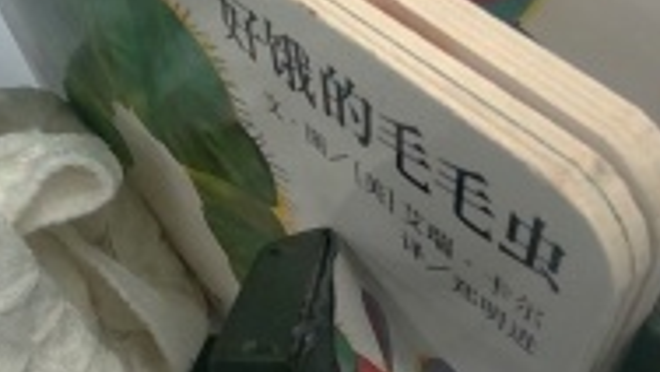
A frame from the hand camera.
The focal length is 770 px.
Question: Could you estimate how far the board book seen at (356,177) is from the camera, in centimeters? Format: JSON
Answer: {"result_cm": 8.0}

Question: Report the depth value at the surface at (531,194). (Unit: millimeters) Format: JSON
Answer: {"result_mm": 59}

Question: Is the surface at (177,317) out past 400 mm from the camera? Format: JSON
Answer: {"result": false}

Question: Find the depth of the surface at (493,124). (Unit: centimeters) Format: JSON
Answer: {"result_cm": 6.0}

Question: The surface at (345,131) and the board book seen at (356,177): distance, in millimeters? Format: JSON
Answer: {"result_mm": 6}

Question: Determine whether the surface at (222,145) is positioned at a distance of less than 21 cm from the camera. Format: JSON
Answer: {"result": true}

